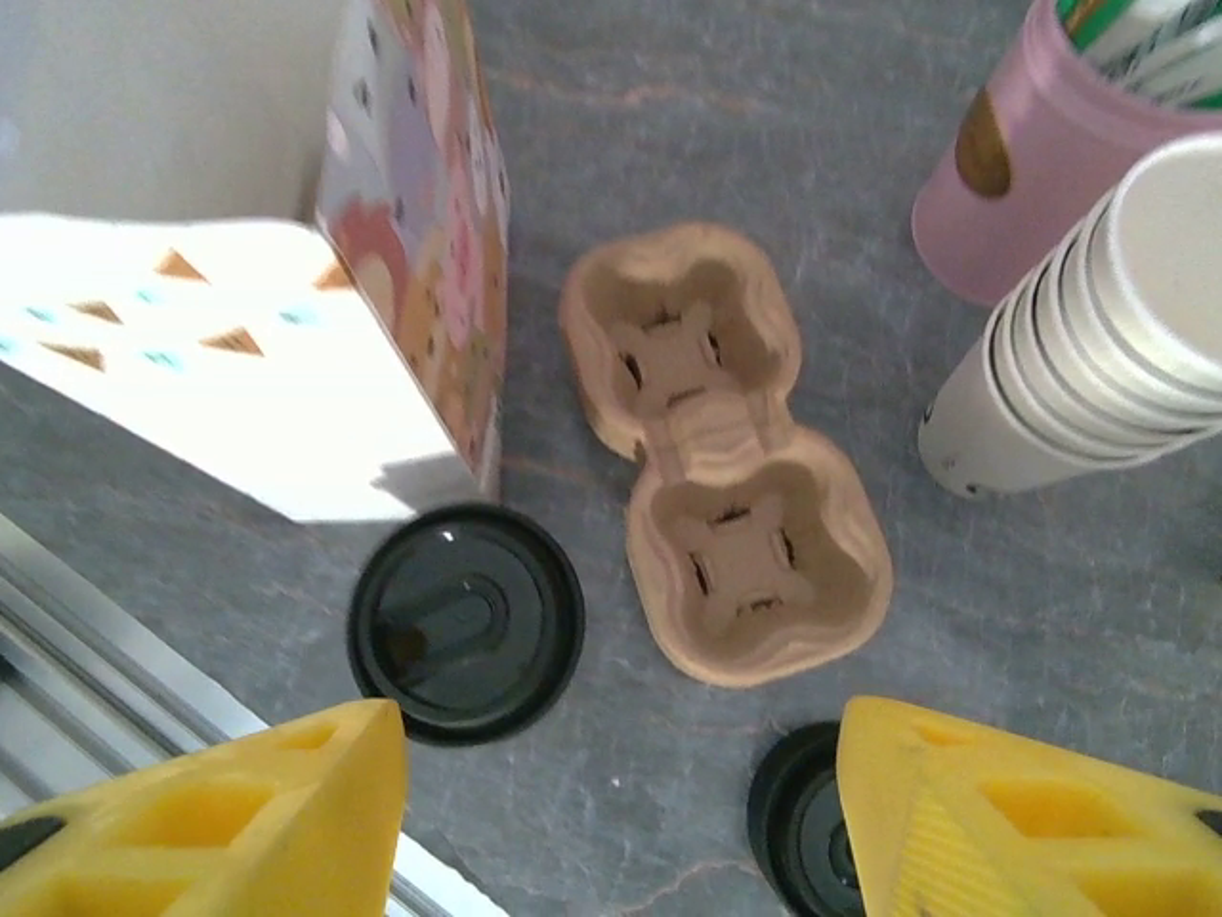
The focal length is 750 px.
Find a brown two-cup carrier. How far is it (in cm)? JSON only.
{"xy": [724, 480], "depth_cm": 33.5}
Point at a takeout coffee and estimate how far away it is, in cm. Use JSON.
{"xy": [464, 619], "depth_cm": 26.7}
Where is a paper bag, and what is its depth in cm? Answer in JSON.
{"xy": [390, 247], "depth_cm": 19.0}
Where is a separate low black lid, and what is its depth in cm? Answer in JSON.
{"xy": [799, 828], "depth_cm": 31.2}
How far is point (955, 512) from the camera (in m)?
0.400
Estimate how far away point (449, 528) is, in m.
0.277
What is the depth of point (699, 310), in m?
0.394
